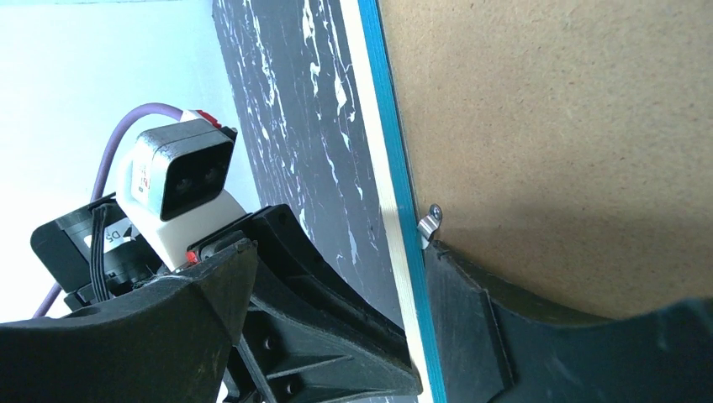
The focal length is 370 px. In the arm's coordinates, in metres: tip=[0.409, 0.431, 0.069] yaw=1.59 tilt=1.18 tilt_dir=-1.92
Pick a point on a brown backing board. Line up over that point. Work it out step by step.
Brown backing board: at (556, 90)
Spot straight below the gripper: (394, 232)
Error right in the image ≈ 0.051 m
Error up in the image ≈ 0.071 m
Image right, in the arm's axes = (cos(yaw), sin(yaw)) = (cos(1.59), sin(1.59)) = (-0.019, 1.000)
Image up, in the arm's axes = (-sin(yaw), cos(yaw)) = (-1.000, -0.019)
Move = error right · image right + error up · image up = 0.051 · (-0.019, 1.000) + 0.071 · (-1.000, -0.019) = (-0.072, 0.050) m
Target = tip + move = (0.409, 0.431) + (-0.072, 0.050) = (0.337, 0.481) m
Length of the move = √((-0.072)² + 0.050²) = 0.088 m
Lined up to begin with (within 0.02 m)? 0.088 ≥ 0.02, so no
